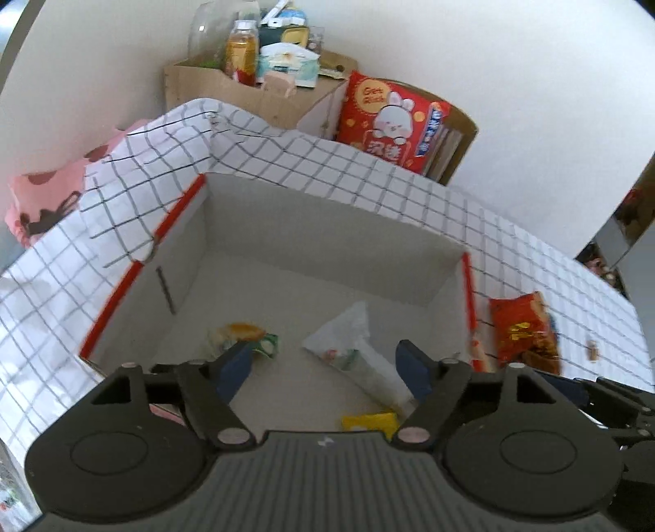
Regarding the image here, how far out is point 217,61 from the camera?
522mm

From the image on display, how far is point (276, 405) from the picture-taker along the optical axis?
25.6 cm

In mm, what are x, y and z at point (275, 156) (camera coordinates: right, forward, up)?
(-85, 493, 198)

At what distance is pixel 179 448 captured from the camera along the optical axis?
2.00 inches

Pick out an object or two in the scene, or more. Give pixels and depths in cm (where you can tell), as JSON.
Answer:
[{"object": "yellow packet", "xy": [371, 420], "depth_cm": 22.8}, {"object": "white sachet", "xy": [352, 348], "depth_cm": 26.3}, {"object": "green wrapper", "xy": [245, 334]}, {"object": "cardboard box", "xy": [287, 229], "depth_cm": 30.8}]

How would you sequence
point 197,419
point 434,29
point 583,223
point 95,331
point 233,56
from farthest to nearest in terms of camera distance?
1. point 583,223
2. point 434,29
3. point 233,56
4. point 95,331
5. point 197,419

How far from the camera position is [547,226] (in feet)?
3.586

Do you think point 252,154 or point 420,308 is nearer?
point 420,308

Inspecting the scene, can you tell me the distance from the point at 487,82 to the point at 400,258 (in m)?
0.950

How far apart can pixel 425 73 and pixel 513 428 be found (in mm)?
1135

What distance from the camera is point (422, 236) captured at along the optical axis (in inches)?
11.22

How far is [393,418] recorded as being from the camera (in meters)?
0.229

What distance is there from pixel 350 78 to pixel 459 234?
69.7 centimetres

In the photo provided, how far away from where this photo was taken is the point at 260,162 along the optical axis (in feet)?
1.562

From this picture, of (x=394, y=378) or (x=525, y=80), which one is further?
(x=525, y=80)

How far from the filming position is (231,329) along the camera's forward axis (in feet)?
0.843

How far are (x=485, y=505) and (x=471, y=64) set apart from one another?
1.157 metres

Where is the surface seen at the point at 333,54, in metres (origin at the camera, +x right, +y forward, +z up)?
(0.028, 0.881, 0.768)
